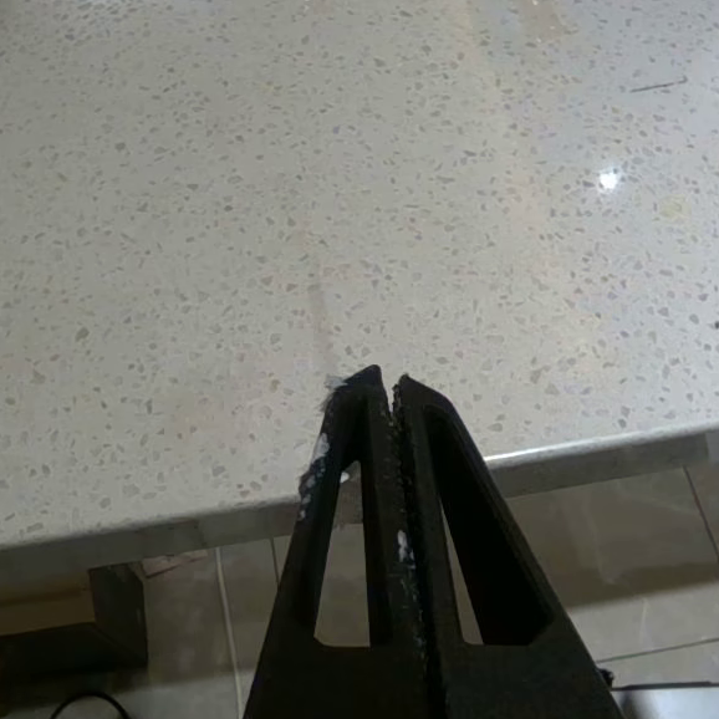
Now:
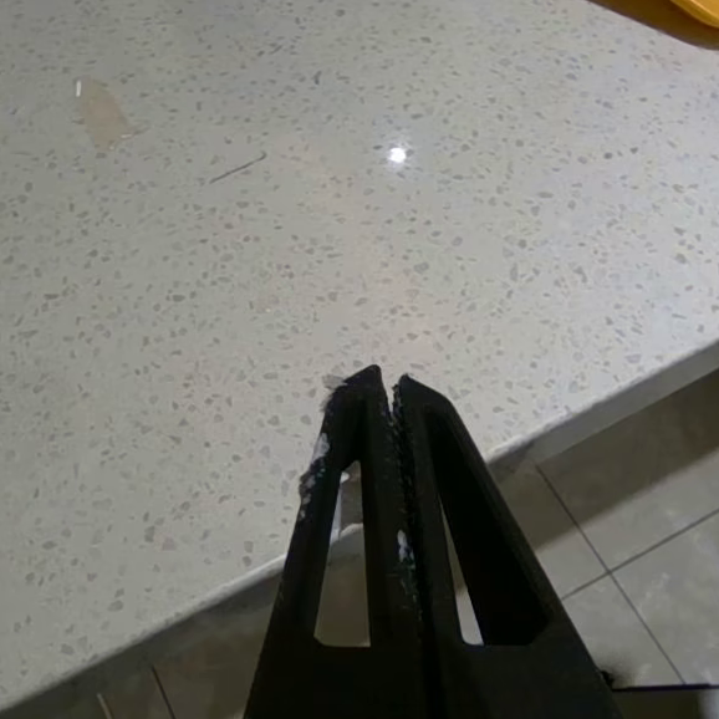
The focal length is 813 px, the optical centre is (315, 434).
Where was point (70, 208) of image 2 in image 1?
[497, 82]
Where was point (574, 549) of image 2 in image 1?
[715, 600]
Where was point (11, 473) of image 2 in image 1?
[416, 291]
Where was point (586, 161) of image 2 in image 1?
out of view
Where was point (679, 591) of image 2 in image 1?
out of view
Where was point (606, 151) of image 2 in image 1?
out of view
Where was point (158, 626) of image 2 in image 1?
[531, 454]
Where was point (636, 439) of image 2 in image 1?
out of view
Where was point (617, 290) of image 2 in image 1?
out of view
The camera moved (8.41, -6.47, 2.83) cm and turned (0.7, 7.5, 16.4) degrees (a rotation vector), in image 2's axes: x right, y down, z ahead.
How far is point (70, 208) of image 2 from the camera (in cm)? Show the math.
In image 1: (497, 82)
Lens distortion: small
Corrected for the turn = (497, 82) rotated by (-0.7, -7.5, -16.4) degrees = (286, 76)
Parallax in x = 286 - 70 = 216 px
Pixels from centre = 286 - 315 = -29 px
Depth = (focal length * move right - pixels from centre * move ahead) / parallax = (813 * 8.41 - (-29) * 2.83) / 216 = (6837.33 - (-82.07)) / 216 = 6919.4 / 216 = 32.0 cm
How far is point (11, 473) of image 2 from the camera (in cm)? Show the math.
In image 1: (416, 291)
Lens distortion: small
Corrected for the turn = (416, 291) rotated by (-0.7, -7.5, -16.4) degrees = (268, 294)
Parallax in x = 268 - 11 = 257 px
Pixels from centre = 268 - 315 = -47 px
Depth = (focal length * move right - pixels from centre * move ahead) / parallax = (813 * 8.41 - (-47) * 2.83) / 257 = (6837.33 - (-133.01)) / 257 = 6970.34 / 257 = 27.1 cm
